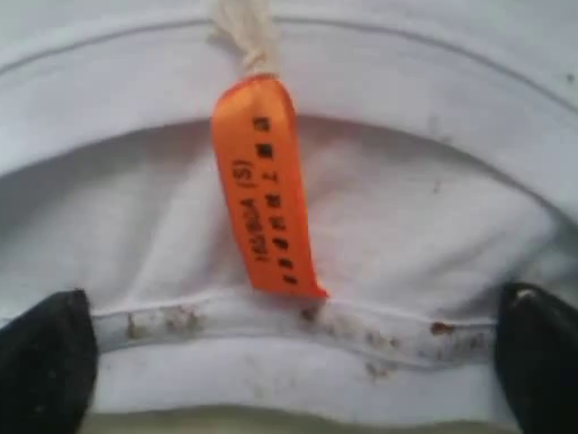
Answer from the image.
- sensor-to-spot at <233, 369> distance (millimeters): 113
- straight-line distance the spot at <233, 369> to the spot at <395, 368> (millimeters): 34
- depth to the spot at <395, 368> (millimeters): 119
